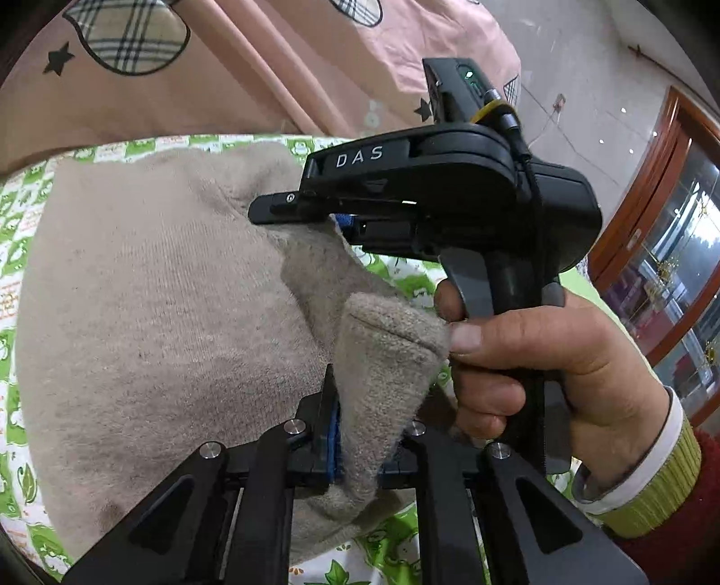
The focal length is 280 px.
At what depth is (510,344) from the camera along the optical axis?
0.083 m

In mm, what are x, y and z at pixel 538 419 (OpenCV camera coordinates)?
(77, 49, 90)

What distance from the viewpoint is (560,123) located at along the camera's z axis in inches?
34.02

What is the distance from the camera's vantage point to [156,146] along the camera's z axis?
9.06 inches

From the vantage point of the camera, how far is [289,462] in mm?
66

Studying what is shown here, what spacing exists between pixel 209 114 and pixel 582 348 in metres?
0.408

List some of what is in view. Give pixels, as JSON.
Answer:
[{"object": "beige knit garment", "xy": [149, 315]}, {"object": "wooden glass cabinet", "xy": [666, 252]}]

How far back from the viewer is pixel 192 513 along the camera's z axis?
0.129 feet

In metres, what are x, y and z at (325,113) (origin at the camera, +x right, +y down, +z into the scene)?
(-0.043, -0.275, 0.336)

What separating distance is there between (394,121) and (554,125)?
1.155 m

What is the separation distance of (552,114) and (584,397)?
1461 mm

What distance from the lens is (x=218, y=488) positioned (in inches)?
2.06

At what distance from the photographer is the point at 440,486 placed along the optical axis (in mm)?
52

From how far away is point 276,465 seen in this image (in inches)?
2.32

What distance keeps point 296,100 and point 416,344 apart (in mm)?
382

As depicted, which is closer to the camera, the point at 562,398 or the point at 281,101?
the point at 562,398

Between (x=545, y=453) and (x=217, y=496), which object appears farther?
(x=545, y=453)

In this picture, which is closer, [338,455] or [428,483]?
[428,483]
